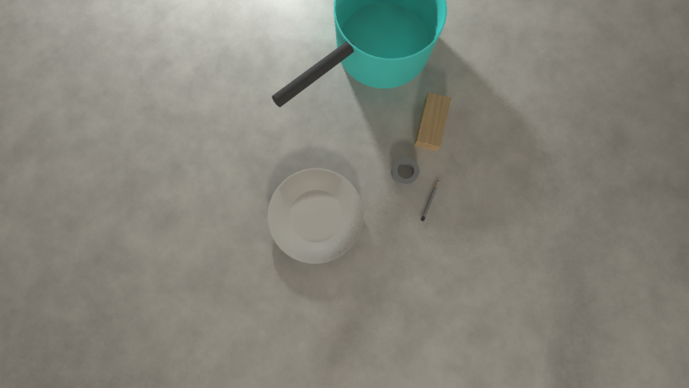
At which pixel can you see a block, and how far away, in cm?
(432, 122), 67.9 cm

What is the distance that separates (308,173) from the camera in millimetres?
677

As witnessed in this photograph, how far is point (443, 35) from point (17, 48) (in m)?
0.890

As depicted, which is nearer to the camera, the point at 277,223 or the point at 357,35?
the point at 277,223

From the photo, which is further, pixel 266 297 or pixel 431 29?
pixel 431 29

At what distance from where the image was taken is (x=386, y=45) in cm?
73.4

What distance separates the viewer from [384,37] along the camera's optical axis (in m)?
0.737

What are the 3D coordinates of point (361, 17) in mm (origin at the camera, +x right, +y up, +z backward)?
(35, 370, -744)

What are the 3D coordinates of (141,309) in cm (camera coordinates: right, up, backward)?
(-37.6, -21.3, -65.9)

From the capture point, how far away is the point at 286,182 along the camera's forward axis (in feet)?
2.208

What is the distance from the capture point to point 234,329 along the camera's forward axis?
65.3 centimetres

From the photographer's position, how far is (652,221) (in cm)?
68.0

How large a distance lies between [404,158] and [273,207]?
0.265 metres

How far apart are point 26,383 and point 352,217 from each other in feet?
2.165

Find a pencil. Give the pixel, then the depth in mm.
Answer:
[429,202], 681 mm

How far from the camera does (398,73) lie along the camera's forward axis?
2.175 feet

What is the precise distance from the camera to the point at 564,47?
73.6 centimetres

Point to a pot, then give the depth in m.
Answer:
[377,38], 0.736 m

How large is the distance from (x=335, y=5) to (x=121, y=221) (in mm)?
569
